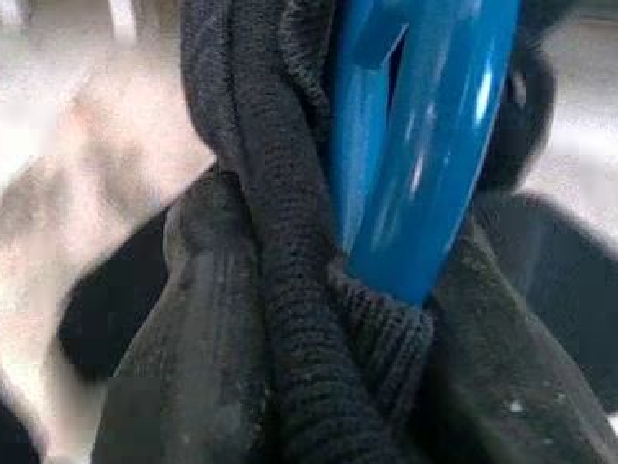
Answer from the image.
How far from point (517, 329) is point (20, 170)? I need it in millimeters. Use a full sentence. distance from point (20, 170) to point (517, 329) is roughly 971 mm
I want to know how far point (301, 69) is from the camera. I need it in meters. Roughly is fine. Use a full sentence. Point (301, 69) has a depth from the camera of 0.08 m.
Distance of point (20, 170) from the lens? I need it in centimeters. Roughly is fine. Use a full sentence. The camera is separated from point (20, 170) by 93 cm.
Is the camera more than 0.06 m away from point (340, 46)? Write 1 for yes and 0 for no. 1
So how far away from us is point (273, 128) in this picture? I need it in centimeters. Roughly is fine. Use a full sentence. Point (273, 128) lies at roughly 8 cm from the camera.
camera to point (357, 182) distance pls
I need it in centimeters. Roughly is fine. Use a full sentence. Looking through the camera, point (357, 182) is about 8 cm away.
